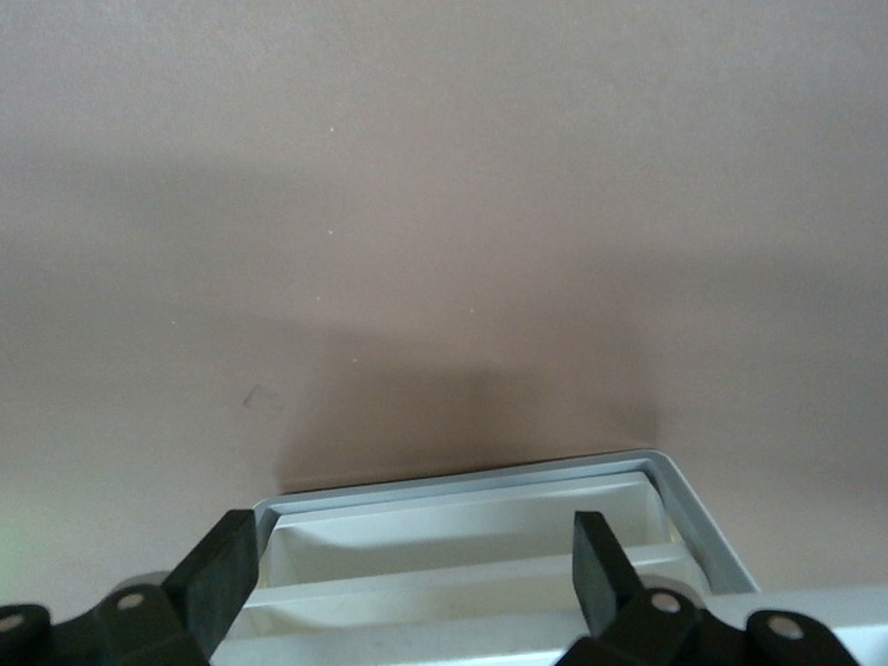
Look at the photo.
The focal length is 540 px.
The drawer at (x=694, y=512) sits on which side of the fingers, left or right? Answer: right
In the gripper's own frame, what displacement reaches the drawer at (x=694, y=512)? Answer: right 147 mm, down 46 mm and forward 131 mm
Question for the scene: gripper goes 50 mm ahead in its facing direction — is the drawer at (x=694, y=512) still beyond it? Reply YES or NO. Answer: YES
